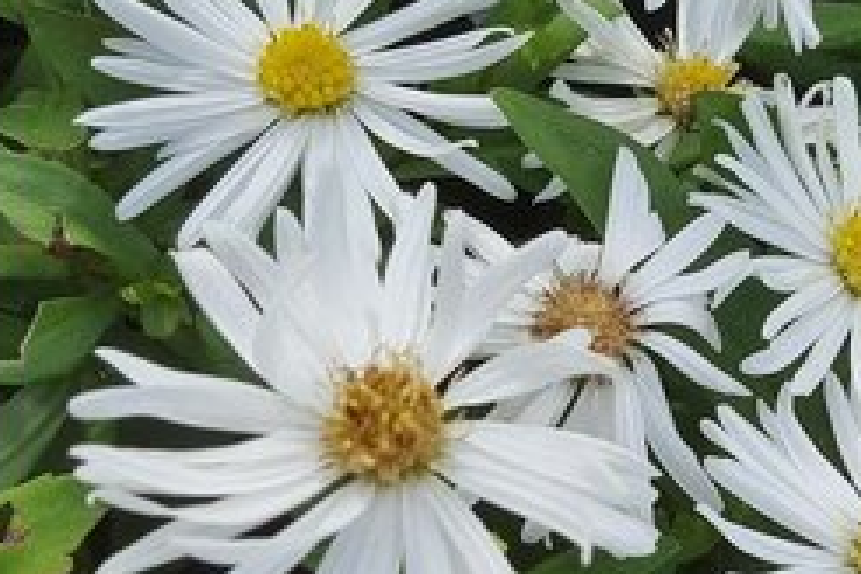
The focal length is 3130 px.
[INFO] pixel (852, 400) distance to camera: 283mm
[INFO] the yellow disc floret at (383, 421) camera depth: 247mm
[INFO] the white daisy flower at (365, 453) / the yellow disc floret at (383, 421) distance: 3mm
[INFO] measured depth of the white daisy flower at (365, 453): 247mm
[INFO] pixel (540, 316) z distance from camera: 270mm
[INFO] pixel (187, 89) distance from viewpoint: 277mm
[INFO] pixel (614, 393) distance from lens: 272mm
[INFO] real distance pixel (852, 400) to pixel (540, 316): 31mm
